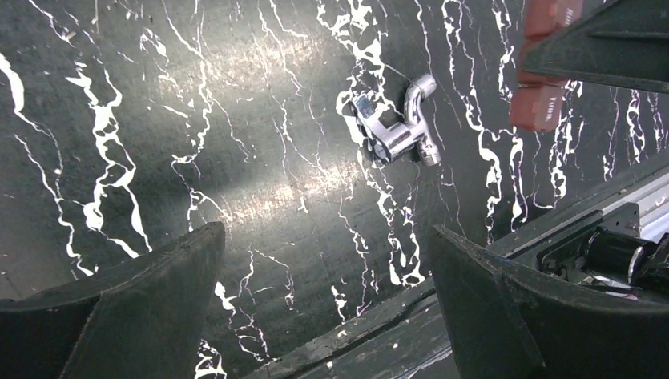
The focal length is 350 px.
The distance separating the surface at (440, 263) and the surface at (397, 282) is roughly 9.5 inches.
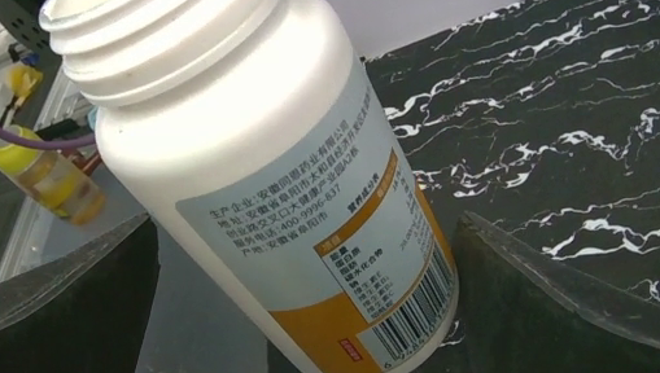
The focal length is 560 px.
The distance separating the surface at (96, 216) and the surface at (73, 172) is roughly 3.0 inches.
